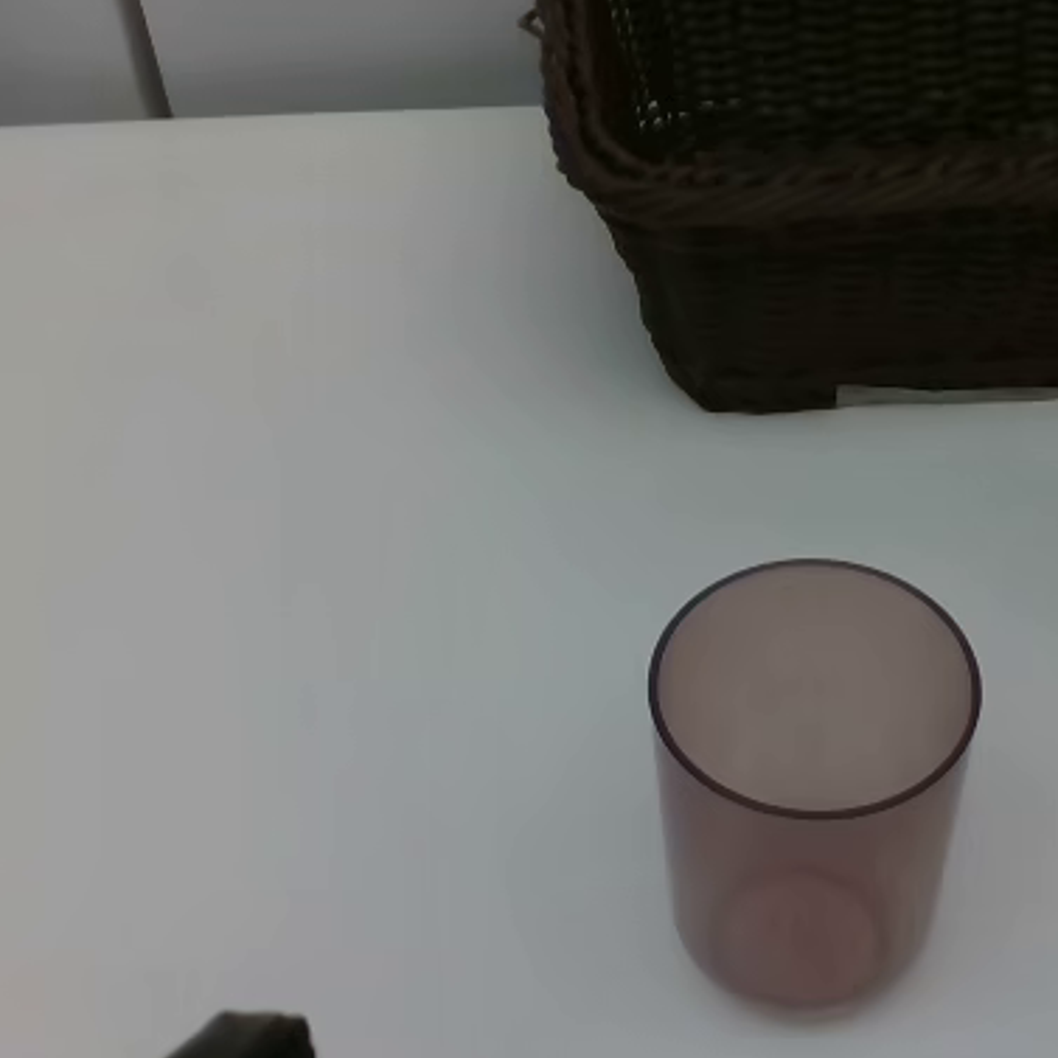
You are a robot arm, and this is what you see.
Question: How wide do my fingers need to spread to hold the mauve cup at (815, 688)?
Answer: Roughly 0.062 metres.

Question: What is the direct line distance between the dark basket at (865, 172) and the mauve cup at (815, 688)?
Answer: Roughly 0.155 metres.

Question: Give the true size of the mauve cup at (815, 688) along its longest axis.
Answer: Roughly 0.105 metres.

Question: The mauve cup at (815, 688) or the dark basket at (865, 172), farther from camera?
Answer: The dark basket.

